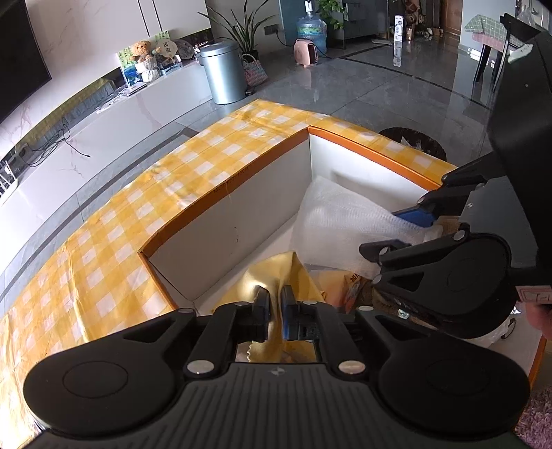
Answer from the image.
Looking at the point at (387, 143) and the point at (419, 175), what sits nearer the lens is the point at (419, 175).
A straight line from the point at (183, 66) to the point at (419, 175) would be 169.3 centimeters long.
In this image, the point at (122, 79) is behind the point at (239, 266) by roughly 99.5 centimeters.
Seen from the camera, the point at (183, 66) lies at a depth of 133.6 centimeters.
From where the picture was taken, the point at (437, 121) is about 116.4 centimeters away.
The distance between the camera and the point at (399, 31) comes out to 227.9 centimeters.
